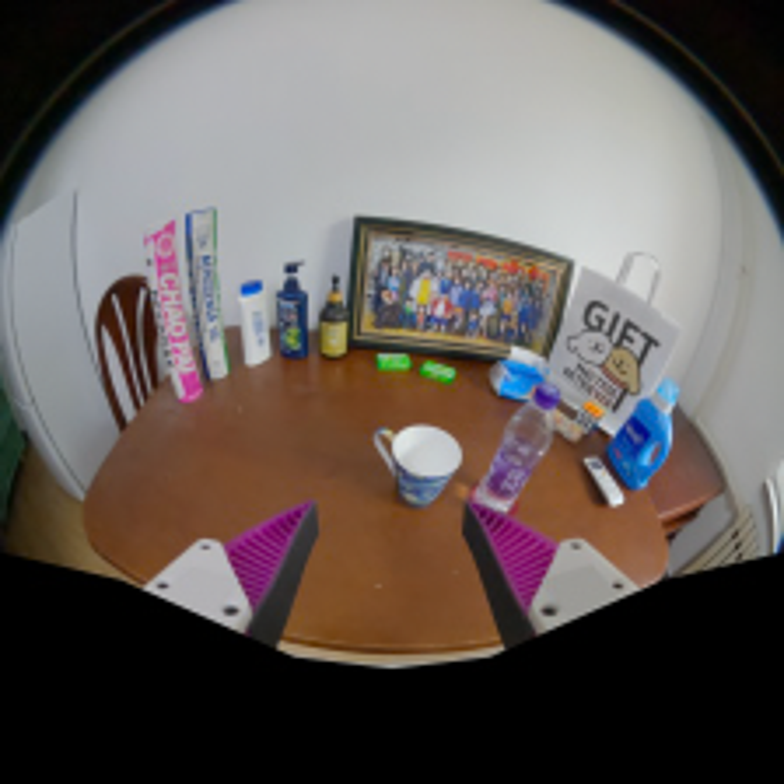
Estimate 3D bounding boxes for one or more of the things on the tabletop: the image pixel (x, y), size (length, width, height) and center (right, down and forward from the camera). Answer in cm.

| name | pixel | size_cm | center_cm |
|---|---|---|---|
| blue and white cup | [421, 460] | [15.6, 10.2, 11.0] | [1.5, 10.5, 44.8] |

